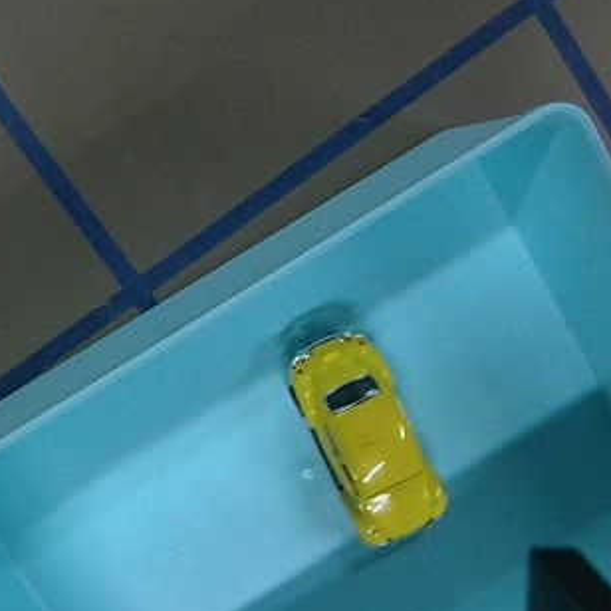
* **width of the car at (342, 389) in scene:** 4.5 cm
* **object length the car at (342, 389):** 10.3 cm
